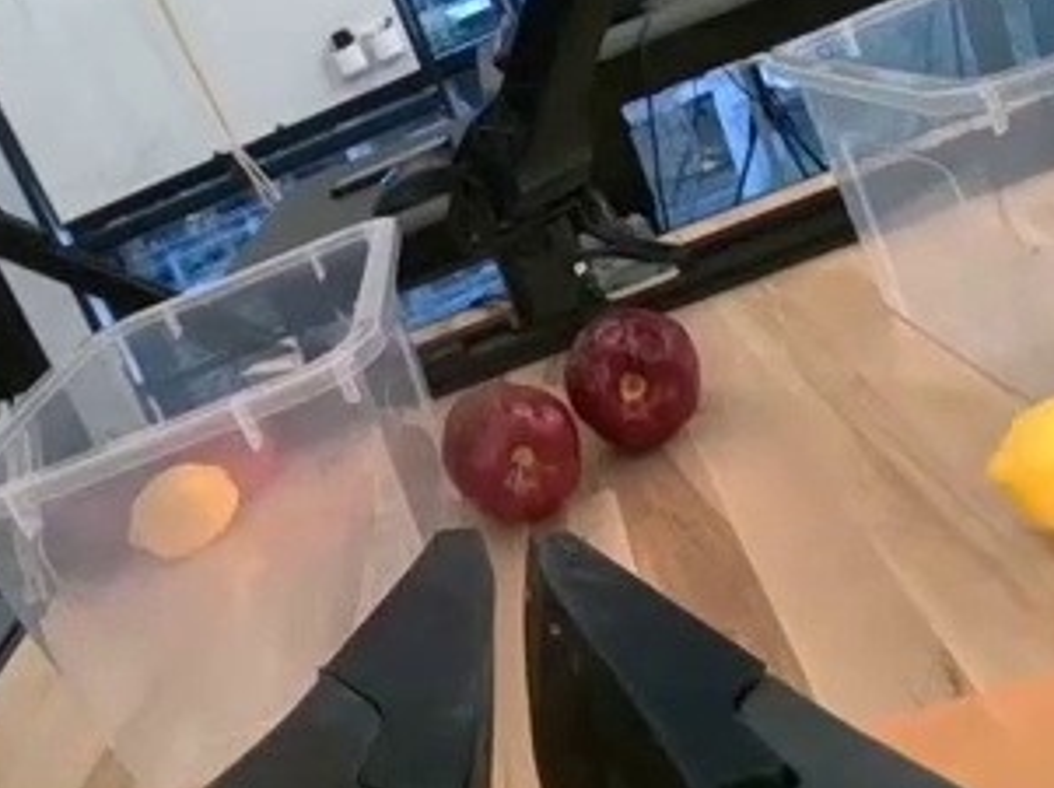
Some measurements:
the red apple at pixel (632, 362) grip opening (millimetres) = 66
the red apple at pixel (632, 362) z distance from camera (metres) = 0.558
